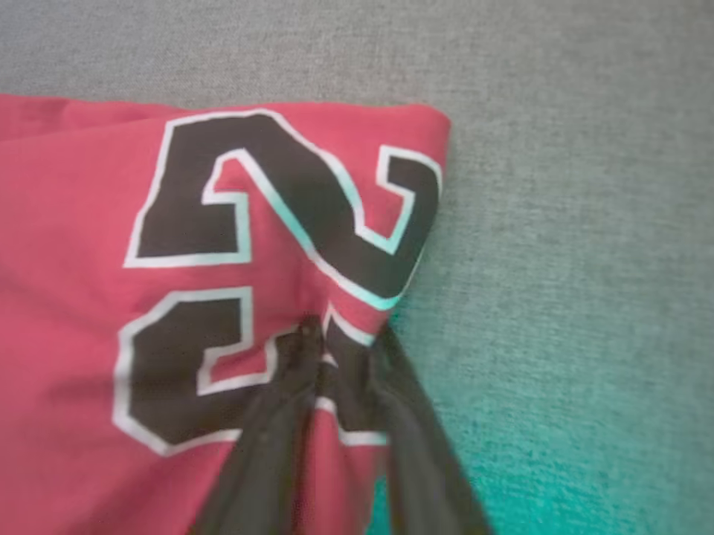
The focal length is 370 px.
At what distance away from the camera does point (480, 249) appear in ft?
0.32

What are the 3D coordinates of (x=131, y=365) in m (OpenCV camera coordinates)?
(-0.051, 0.022, 0.078)

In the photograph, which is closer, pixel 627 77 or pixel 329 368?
pixel 329 368

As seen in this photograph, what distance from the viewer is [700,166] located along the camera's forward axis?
9.4 centimetres

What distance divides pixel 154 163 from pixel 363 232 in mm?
57

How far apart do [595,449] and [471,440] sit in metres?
0.03

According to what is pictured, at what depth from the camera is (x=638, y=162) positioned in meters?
0.10

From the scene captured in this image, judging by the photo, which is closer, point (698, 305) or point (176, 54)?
point (698, 305)

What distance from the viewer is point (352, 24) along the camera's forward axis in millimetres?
126

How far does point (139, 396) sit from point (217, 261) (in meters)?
0.04

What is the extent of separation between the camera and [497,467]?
0.08 meters

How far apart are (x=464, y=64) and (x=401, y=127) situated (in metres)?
0.04

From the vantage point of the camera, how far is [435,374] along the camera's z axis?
90 mm

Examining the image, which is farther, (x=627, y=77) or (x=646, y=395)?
(x=627, y=77)

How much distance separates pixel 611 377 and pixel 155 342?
104 mm

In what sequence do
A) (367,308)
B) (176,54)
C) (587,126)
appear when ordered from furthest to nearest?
1. (176,54)
2. (587,126)
3. (367,308)

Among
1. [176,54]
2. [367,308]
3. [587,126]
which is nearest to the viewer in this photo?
[367,308]

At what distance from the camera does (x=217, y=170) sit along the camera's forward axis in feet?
0.28

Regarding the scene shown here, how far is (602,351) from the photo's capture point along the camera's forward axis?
0.283 feet

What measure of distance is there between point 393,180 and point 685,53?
0.309 feet

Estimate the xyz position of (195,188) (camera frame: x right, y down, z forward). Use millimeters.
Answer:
(-37, -18, 84)

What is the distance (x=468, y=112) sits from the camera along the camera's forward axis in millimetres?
109

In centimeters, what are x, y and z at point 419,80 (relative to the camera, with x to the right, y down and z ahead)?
(1.9, -5.6, 11.5)
